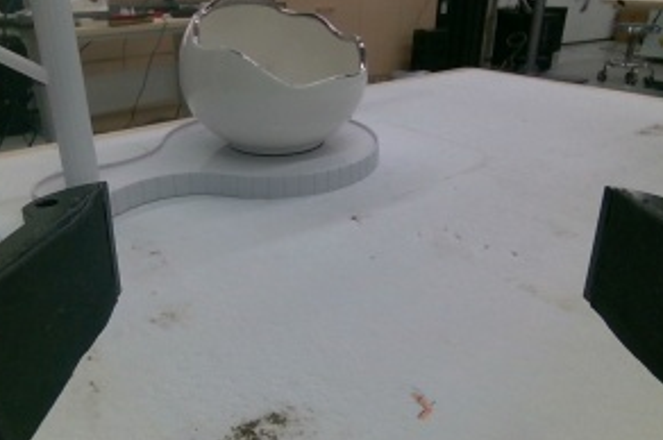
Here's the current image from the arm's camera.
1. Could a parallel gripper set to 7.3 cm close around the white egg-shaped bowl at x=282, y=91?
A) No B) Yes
A) No
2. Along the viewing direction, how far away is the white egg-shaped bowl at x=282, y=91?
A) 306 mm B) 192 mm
A) 306 mm
